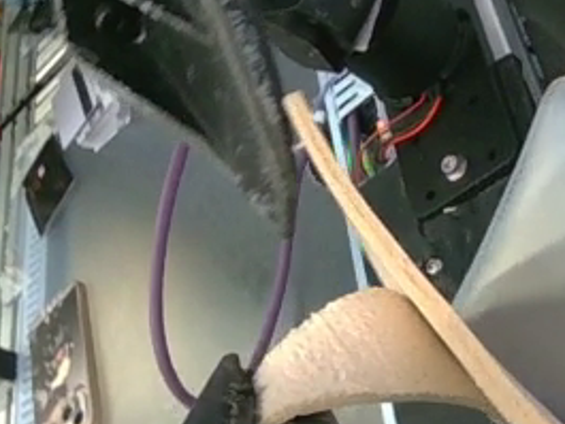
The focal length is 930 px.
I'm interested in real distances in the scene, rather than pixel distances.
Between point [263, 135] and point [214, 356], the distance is 45.2 centimeters.
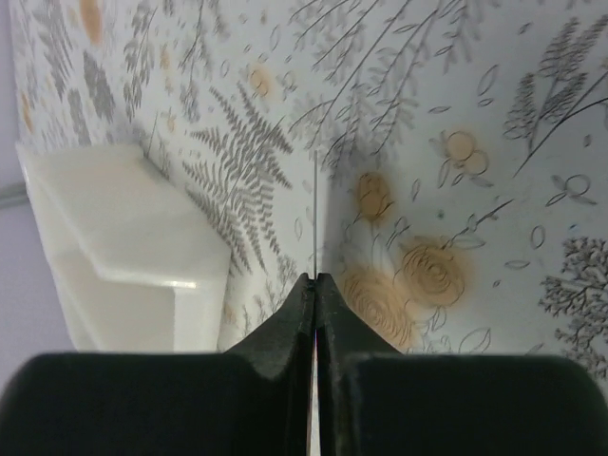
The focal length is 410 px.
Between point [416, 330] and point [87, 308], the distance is 26.7 centimeters.
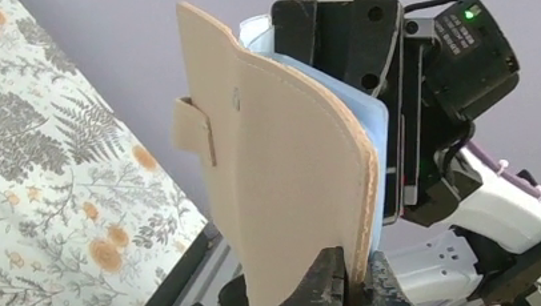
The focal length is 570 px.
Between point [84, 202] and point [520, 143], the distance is 56.1 centimeters.
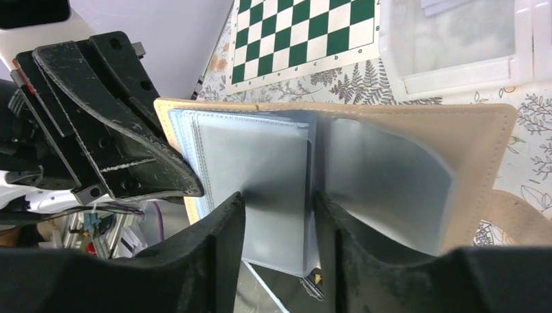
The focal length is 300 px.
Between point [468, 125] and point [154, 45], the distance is 69.0 centimeters.
